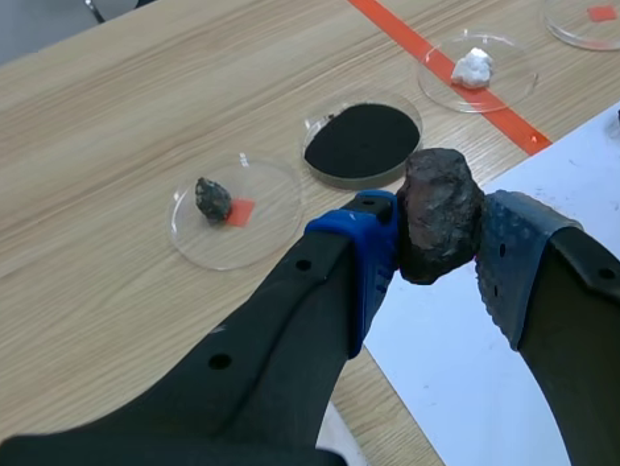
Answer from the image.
Is the rock at (213,199)'s width bigger than 0.067 m?
nope
I need the actual distance from the dark mineral at (442,201) to the black powder dish at (359,144), not the on-screen one. Reply in plain English.
Close to 0.237 m.
Tell me the distance from the camera to the rock at (213,199). Reply in plain English.
Roughly 0.332 m.
How far from the camera would you say the black powder dish at (359,144) is? Reply in plain English.
About 0.368 m.
What's the distance from my viewpoint to the dark mineral at (442,201)? Reply in plain English.
Its depth is about 0.137 m.
